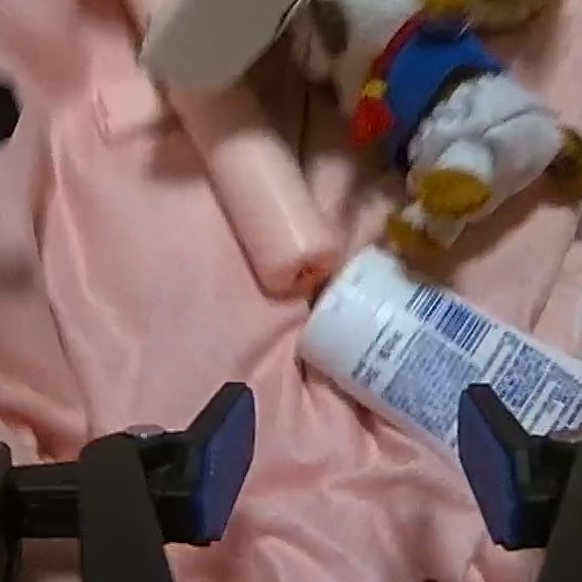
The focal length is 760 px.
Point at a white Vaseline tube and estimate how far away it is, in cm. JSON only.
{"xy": [402, 344], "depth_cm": 22.0}
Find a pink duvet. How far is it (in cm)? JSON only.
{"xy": [66, 281], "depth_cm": 24.0}
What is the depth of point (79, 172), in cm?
26.8
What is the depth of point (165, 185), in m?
0.262
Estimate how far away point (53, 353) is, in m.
0.212
